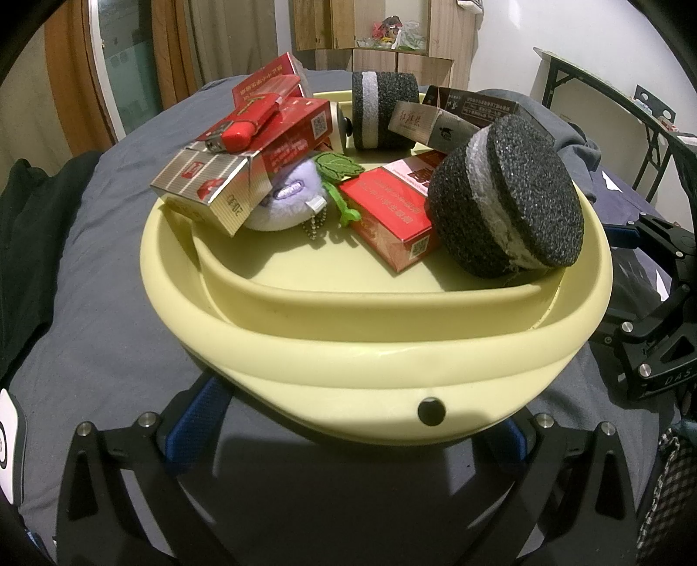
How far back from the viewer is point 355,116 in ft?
0.50

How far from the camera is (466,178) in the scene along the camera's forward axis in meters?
0.09

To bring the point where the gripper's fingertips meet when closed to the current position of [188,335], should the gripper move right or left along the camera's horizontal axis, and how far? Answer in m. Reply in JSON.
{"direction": "left", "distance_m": 0.047}

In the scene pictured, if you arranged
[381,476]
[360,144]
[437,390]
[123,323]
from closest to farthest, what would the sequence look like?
[437,390] → [381,476] → [123,323] → [360,144]

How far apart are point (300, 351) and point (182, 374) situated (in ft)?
0.29

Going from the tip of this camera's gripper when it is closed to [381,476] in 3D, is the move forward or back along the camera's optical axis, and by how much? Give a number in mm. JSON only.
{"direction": "back", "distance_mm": 47}

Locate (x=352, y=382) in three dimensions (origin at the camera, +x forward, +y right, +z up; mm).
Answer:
(59, 2, -22)

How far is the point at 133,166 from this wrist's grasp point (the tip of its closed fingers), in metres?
0.34

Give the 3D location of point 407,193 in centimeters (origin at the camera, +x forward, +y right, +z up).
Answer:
(12.4, 3.2, 4.6)

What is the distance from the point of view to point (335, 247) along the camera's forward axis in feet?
0.43

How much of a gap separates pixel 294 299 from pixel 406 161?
112 mm

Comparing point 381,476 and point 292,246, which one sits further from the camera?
point 292,246

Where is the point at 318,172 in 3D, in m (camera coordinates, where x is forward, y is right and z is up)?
(0.122, -0.012, 0.056)

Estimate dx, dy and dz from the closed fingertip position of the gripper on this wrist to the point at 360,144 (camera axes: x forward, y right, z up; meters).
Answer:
(0.042, 0.012, 0.137)

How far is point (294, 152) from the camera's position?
110mm

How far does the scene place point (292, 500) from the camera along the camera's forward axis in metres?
0.08

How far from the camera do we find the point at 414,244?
114mm

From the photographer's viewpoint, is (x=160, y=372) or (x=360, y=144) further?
(x=360, y=144)

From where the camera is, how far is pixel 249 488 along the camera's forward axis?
8.0 cm

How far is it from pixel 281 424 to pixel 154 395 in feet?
0.23

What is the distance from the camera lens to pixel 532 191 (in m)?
0.07

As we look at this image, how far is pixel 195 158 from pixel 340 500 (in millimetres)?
160

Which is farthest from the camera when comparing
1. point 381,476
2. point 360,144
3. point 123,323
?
point 360,144

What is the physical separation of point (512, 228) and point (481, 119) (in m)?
0.10

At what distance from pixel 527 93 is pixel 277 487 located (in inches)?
87.85

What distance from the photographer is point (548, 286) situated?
0.254ft

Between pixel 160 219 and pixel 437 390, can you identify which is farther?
pixel 160 219
